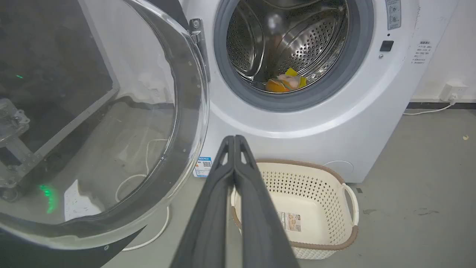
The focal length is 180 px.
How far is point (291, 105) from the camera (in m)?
0.497
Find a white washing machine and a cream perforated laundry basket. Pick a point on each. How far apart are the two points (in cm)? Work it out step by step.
White washing machine: at (357, 45), depth ≈ 38.6 cm
Cream perforated laundry basket: at (306, 187), depth ≈ 60.8 cm
Gap across the image ≈ 37.9 cm
Depth gap = 60.8 − 38.6 = 22.2 cm
Total distance = √(gap across the image² + depth gap²) = √(37.9² + 22.2²) = 43.9 cm
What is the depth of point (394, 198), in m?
0.615
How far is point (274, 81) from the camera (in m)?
0.697
